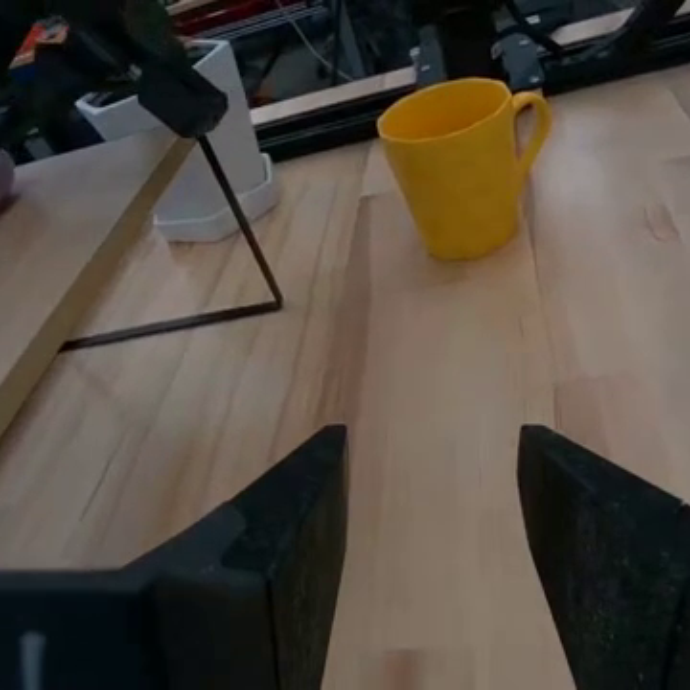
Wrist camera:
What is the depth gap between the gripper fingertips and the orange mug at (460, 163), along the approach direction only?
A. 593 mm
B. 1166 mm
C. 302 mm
C.

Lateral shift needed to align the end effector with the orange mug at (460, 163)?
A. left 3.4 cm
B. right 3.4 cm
B.

